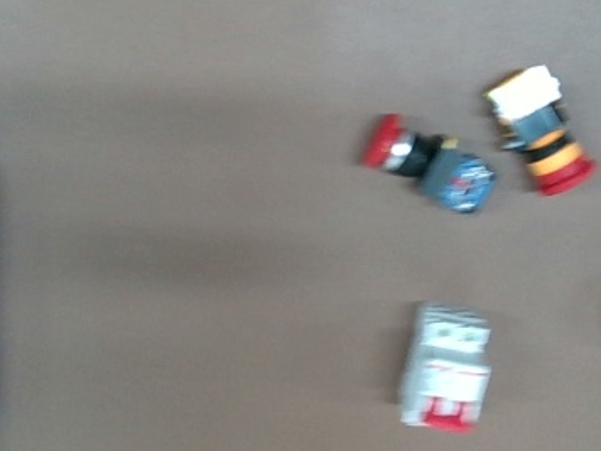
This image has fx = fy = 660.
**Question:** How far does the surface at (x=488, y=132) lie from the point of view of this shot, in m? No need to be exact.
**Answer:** I'd estimate 0.42 meters.

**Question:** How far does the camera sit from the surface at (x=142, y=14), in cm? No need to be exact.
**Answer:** The depth is 42 centimeters.

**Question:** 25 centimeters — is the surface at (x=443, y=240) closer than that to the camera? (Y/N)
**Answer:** N

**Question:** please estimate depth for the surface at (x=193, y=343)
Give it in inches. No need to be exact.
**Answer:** 19 inches.

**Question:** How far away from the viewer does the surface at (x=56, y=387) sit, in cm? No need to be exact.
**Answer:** Maybe 49 centimeters.

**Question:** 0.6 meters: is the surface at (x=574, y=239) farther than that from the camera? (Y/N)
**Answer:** N

